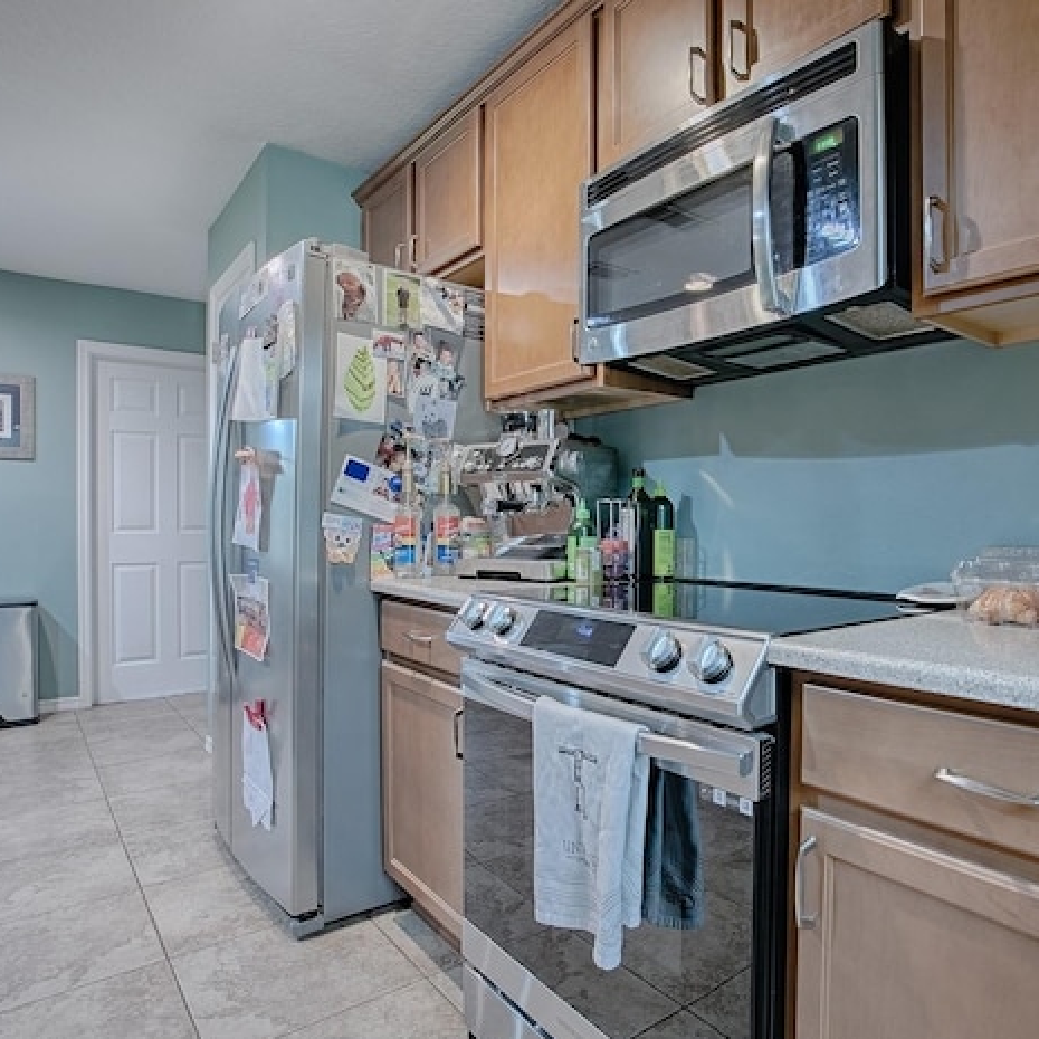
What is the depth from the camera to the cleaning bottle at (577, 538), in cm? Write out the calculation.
Edges: (586, 500), (568, 576)
Real span parallel to the image plane ~ 21.2 cm
Apparent span = sqrt((586 - 568)**2 + (576 - 500)**2) = 78 px
Focal length ~ 750 px
Distance from the camera = focal length * real span / apparent span = 750 * 21.2 / 78 = 203.8 cm
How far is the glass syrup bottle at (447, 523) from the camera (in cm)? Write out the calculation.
Edges: (446, 460), (440, 573)
Real span parallel to the image plane ~ 32.2 cm
Apparent span = sqrt((446 - 440)**2 + (573 - 460)**2) = 113 px
Distance from the camera = focal length * real span / apparent span = 750 * 32.2 / 113 = 213.7 cm
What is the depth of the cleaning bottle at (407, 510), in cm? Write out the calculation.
Edges: (407, 458), (407, 576)
Real span parallel to the image plane ~ 32.5 cm
Apparent span = 576 - 458 = 118 px
Distance from the camera = focal length * real span / apparent span = 750 * 32.5 / 118 = 206.6 cm
